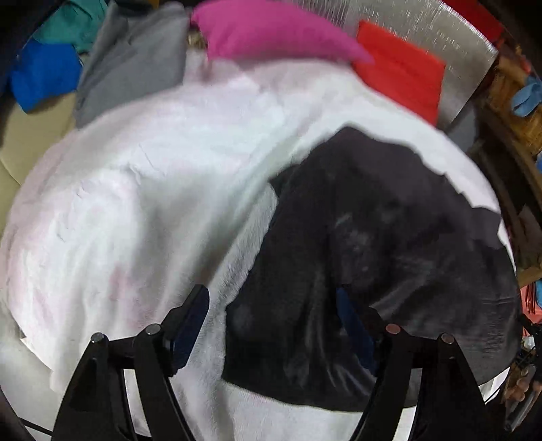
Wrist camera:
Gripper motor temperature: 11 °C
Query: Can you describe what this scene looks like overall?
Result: A dark, puffy item that looks like a garment lies on a rumpled white blanket or sheet. Behind it are some colourful items, including a bright pink one that looks like a cushion and something red. Black gripper fingers reach in from the bottom of the view.
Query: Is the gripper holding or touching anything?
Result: It seems to be touching the dark fabric, but a firm hold isn't clear
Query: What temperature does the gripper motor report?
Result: 11 °C
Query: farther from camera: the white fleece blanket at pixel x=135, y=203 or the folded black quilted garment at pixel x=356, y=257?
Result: The more distant is the white fleece blanket.
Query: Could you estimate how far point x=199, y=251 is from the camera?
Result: Somewhere near 17.2 cm.
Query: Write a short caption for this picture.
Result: Dark puffy fabric on a white blanket
